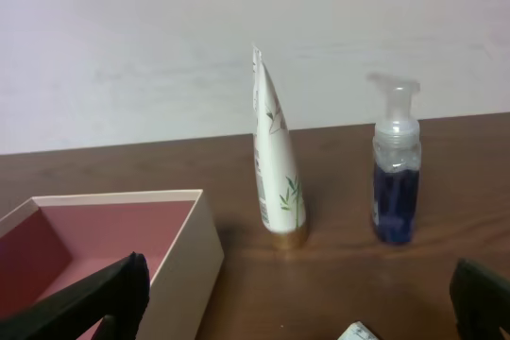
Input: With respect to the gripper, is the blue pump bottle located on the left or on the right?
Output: Right.
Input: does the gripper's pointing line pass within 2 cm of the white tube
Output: No.
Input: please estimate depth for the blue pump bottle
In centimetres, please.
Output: 28.4 cm.
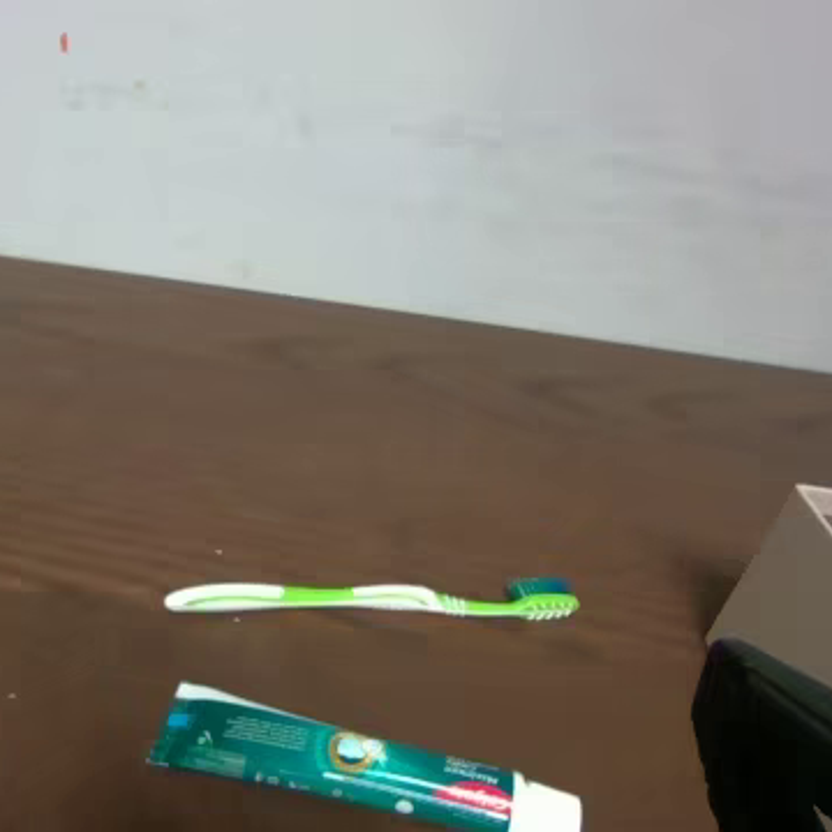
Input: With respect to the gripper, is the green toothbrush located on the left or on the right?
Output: Right.
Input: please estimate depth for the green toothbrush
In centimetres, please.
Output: 33.8 cm.
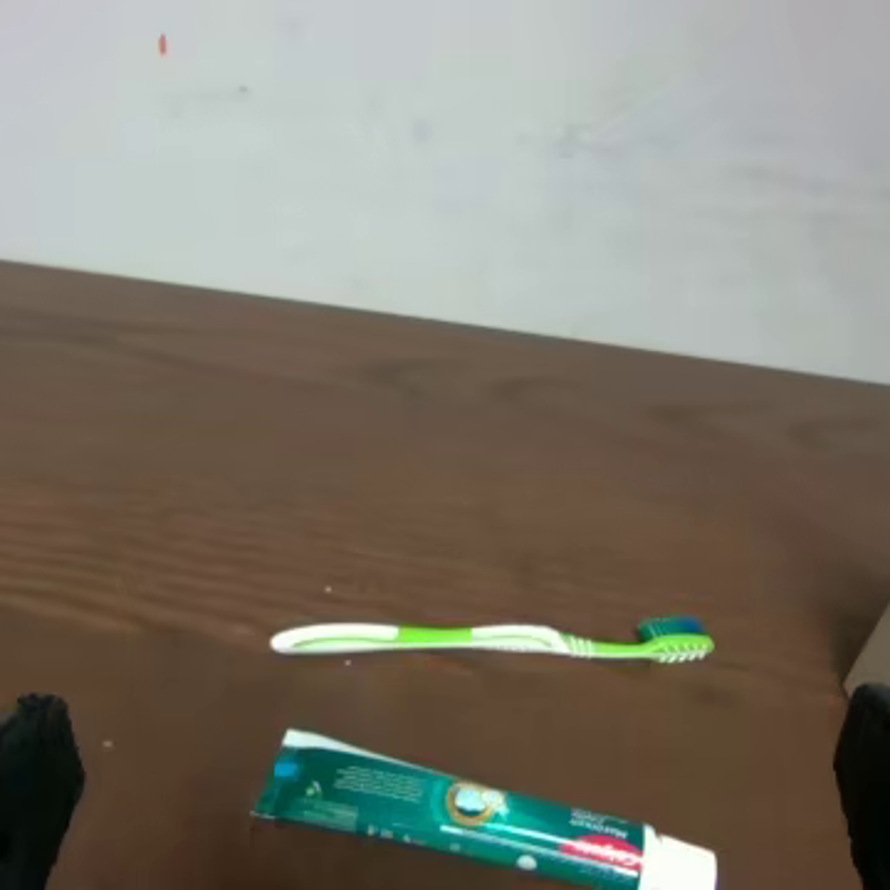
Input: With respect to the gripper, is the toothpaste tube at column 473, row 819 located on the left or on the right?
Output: Right.
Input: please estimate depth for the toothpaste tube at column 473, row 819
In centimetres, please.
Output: 25.1 cm.
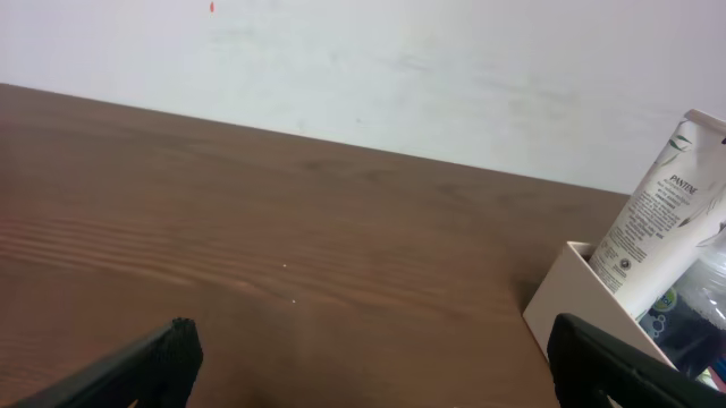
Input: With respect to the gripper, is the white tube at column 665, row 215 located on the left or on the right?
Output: Right.
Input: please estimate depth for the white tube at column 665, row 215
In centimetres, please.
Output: 23.8 cm.
